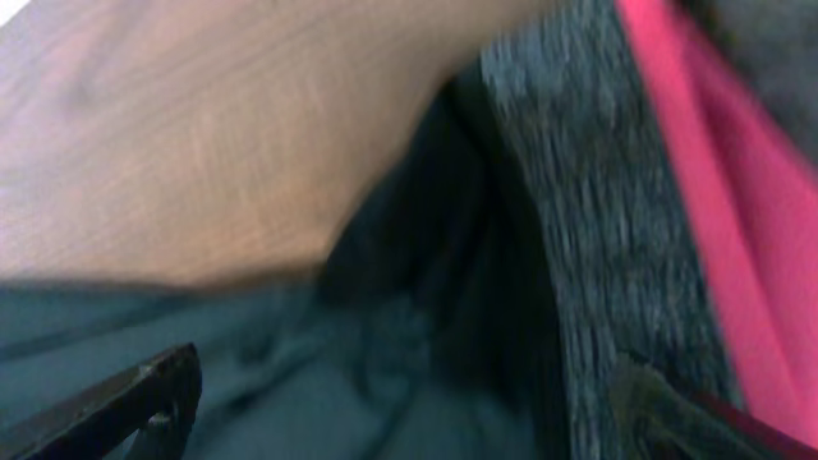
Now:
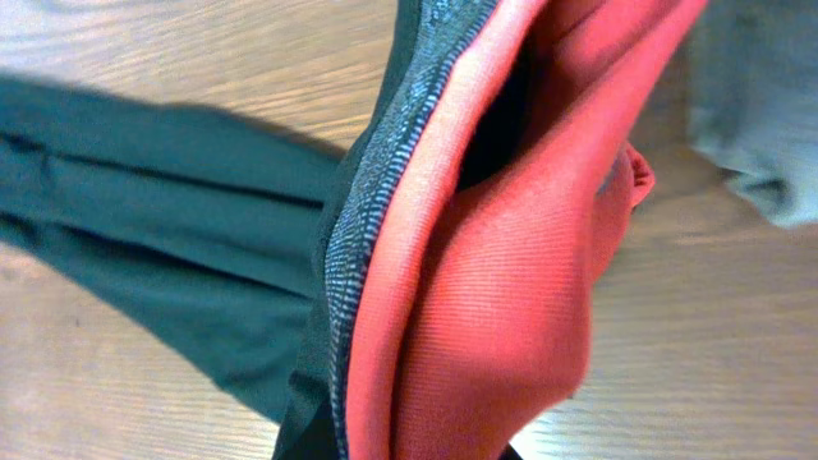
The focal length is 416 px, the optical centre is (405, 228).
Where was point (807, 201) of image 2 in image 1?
out of view
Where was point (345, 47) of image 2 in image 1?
[233, 204]
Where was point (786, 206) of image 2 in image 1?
out of view
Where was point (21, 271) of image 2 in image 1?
out of view
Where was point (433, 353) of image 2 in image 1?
moved
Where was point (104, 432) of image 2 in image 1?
out of view
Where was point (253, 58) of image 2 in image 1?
[136, 237]
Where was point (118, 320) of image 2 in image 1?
out of view
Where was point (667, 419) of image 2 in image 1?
out of view
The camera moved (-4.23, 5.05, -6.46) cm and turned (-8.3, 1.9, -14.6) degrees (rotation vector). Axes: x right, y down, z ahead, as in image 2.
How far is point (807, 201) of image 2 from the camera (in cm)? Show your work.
Same point in image 1: out of view, so can't triangulate
Depth by eye ≈ 16.0 cm
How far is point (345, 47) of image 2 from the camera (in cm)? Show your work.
Same point in image 1: (233, 204)
Lens distortion: small
Without the rotation = (233, 204) rotated by (8.3, -1.9, 14.6) degrees = (232, 96)
Shift in x = 232 − 345 = -113 px
Pixels from centre = 232 − 405 = -173 px
Depth = (focal length × move right − pixels from centre × move ahead) ÷ shift = (416 × (-4.23) − (-173) × (-6.46)) ÷ (-113) = (-1759.68 − 1117.58) ÷ (-113) = -2877.26 ÷ (-113) = 25.5 cm
